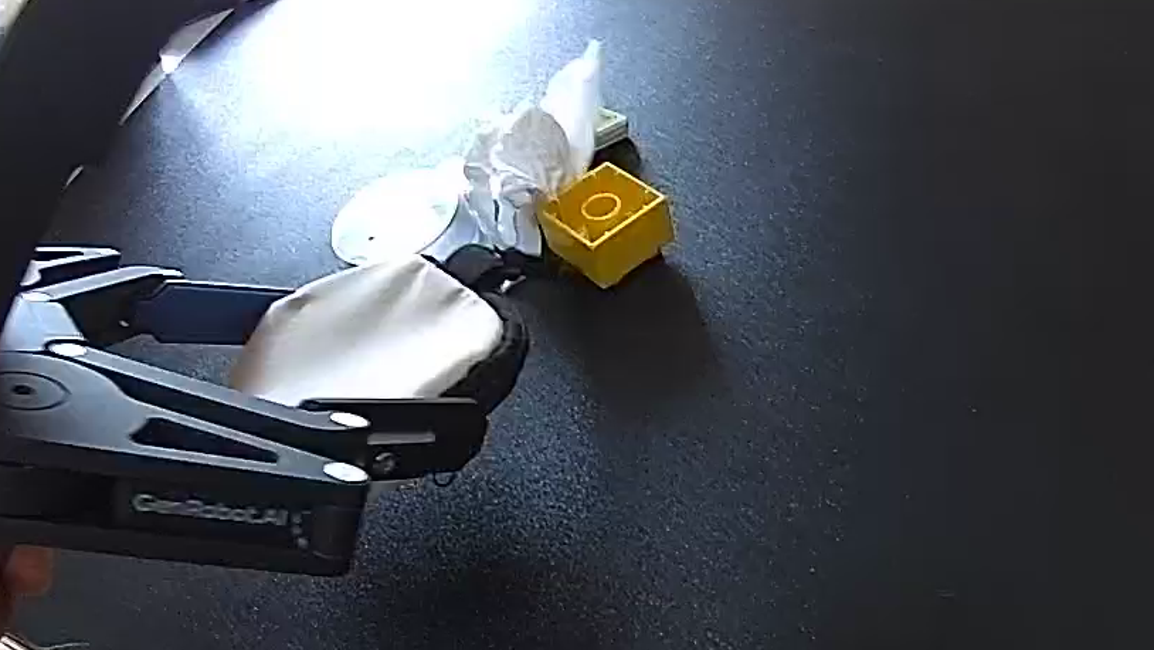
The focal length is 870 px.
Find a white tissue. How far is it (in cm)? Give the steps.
Location: (522, 158)
Edge pixels: (498, 116), (587, 167)
Span in pixels = sqrt((587 - 498)**2 + (167 - 116)**2) = 103 px
Physical span ~ 3.6 cm
Distance = focal length * physical span / span in pixels = 870 * 3.6 / 103 = 30.4 cm
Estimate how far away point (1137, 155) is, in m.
0.28
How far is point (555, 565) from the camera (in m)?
0.23
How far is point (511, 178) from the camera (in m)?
0.28
